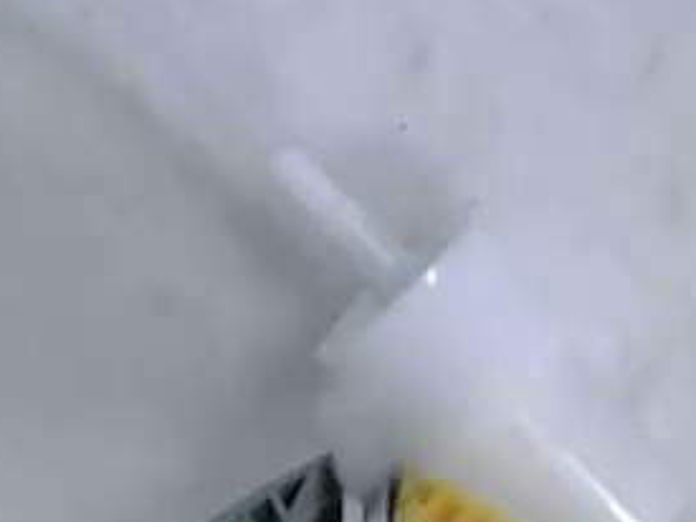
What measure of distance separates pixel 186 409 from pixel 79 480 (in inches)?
0.68

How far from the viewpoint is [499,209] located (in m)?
0.133

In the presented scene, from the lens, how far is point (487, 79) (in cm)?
13.1

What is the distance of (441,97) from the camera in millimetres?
132

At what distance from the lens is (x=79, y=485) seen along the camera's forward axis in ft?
0.482

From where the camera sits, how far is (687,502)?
5.24 inches

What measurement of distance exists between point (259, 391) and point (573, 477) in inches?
1.56

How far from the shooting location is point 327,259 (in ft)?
0.450

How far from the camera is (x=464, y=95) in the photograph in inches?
5.19

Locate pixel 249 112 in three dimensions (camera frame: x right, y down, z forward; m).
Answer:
(-0.012, -0.017, 0.137)

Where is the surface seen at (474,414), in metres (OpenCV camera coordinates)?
(0.014, 0.017, 0.128)

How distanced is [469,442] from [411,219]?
1.07 inches

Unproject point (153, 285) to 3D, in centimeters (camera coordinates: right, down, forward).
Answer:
(-2.4, 0.3, 14.2)

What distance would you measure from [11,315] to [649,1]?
0.280 ft

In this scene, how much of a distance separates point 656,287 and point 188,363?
5.8 centimetres

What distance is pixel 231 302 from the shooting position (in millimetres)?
140

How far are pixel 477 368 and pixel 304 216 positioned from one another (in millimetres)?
28

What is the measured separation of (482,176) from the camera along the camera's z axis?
13.3cm
